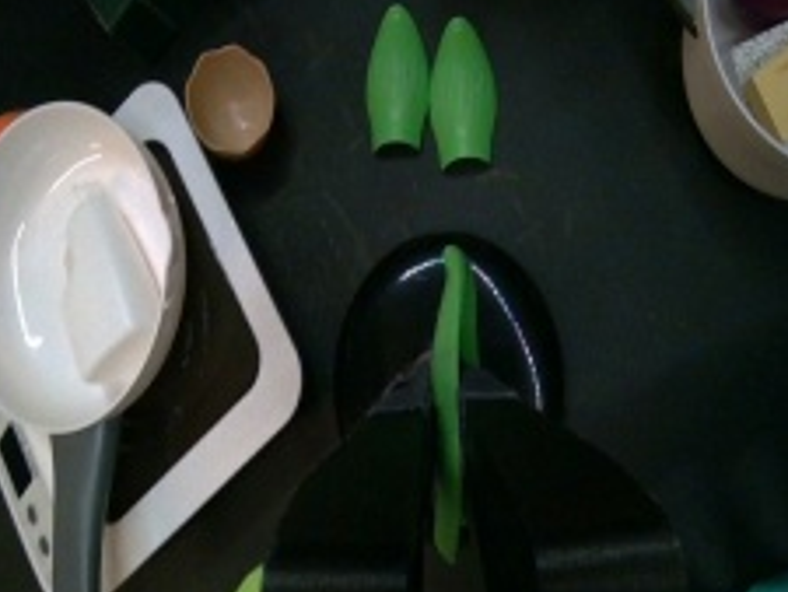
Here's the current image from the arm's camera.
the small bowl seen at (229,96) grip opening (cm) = 4.5
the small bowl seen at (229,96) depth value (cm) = 29.5
